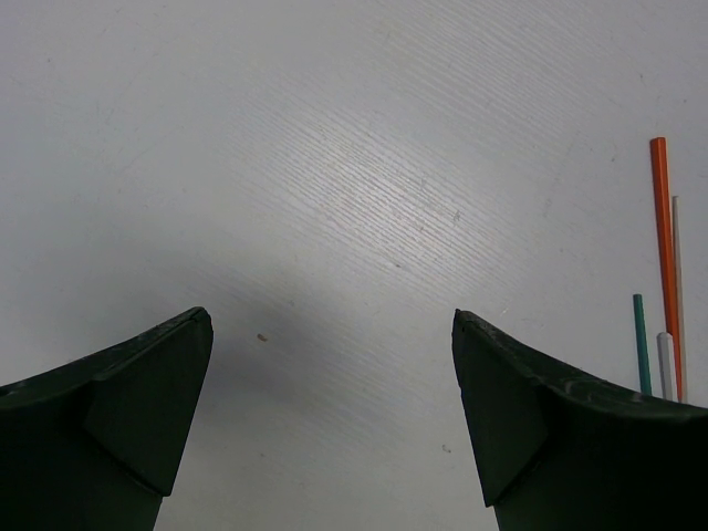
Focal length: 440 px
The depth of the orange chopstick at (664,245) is 305 millimeters.
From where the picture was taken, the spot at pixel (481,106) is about 289 millimeters away.
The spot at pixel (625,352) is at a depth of 310 millimeters.
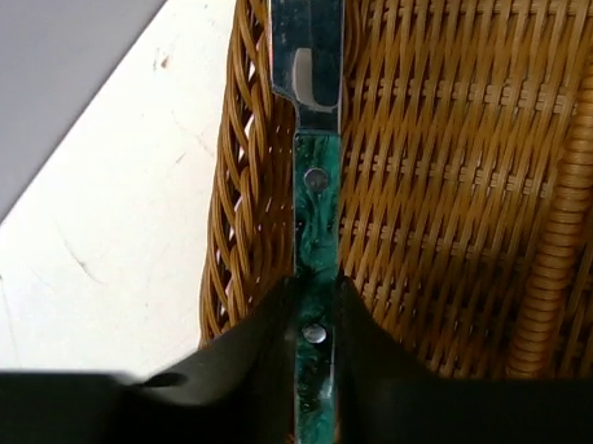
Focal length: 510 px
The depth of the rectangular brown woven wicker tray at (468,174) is 177 millimeters.
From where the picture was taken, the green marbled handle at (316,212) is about 127 millimeters away.
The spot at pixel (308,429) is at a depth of 139 millimeters.
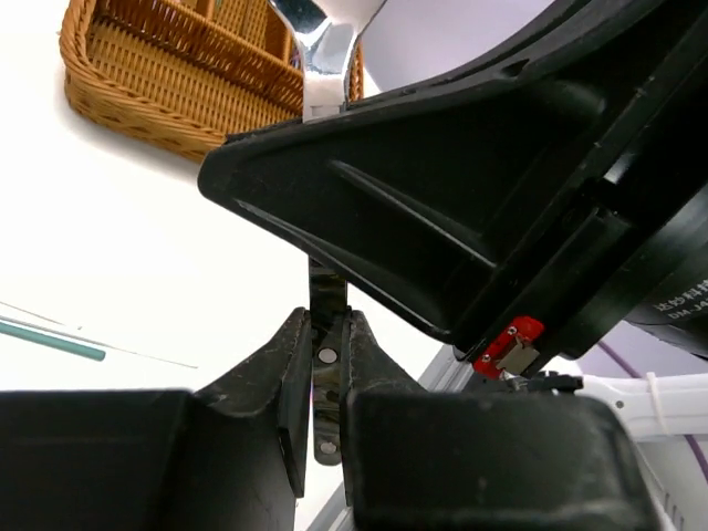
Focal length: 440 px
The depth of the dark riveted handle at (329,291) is 133 millimeters.
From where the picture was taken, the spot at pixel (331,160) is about 109 millimeters away.
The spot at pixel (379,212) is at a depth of 113 millimeters.
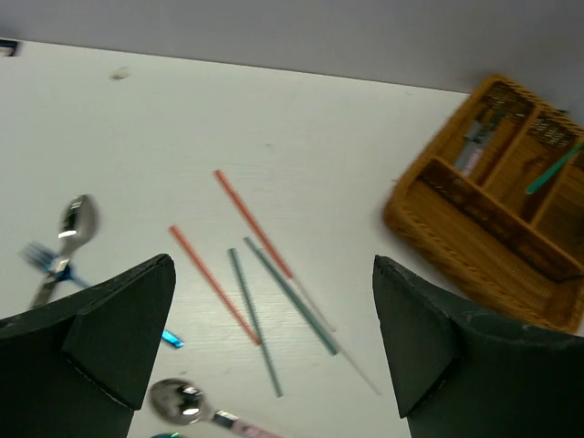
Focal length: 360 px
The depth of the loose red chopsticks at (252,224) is 497 millimeters.
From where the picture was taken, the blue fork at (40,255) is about 429 millimeters away.
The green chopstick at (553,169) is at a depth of 595 millimeters.
